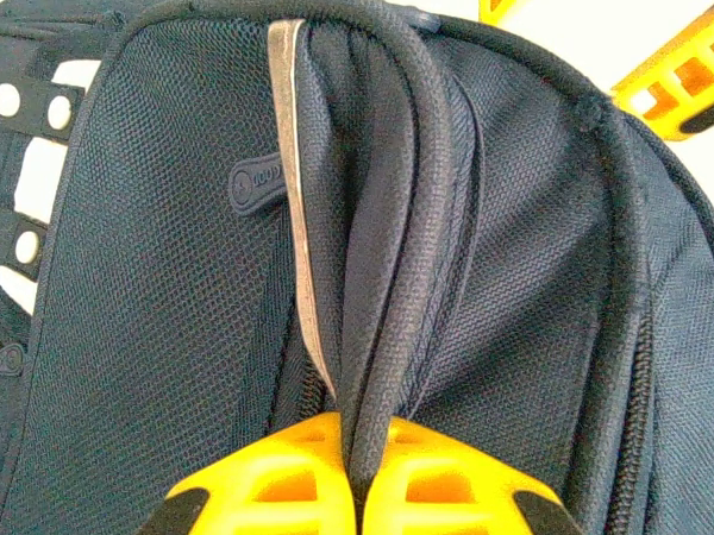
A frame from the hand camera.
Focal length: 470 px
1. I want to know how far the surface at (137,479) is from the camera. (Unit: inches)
4.7 in
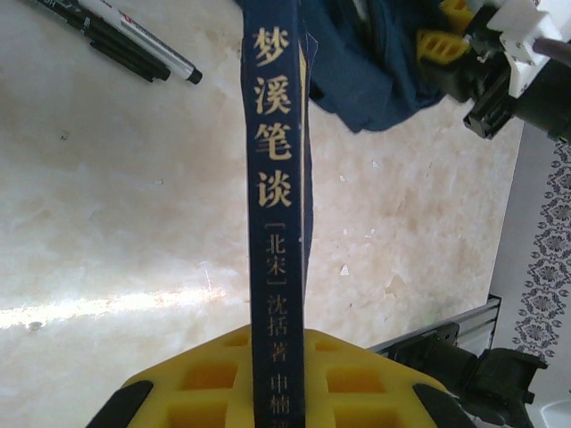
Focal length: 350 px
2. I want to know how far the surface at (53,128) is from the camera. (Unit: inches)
7.2 in
